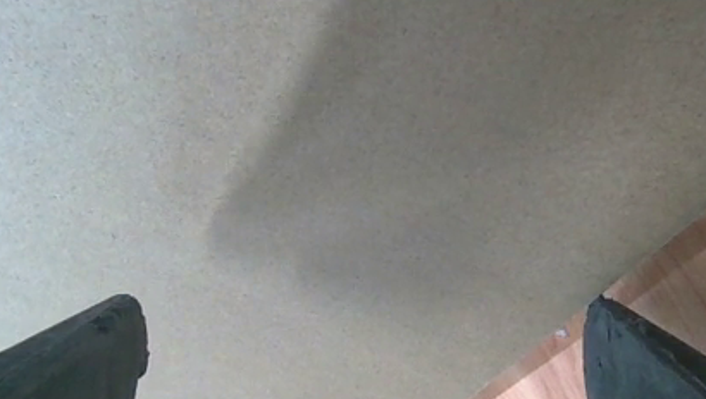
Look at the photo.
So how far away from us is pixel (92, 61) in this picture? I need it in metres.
approximately 0.124 metres

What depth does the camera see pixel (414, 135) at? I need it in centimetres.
approximately 12.1 centimetres

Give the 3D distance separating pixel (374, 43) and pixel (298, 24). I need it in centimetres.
approximately 1.2 centimetres

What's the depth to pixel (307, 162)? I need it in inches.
approximately 5.1 inches

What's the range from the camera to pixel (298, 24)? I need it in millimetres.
approximately 110 millimetres

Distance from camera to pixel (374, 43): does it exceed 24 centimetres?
no

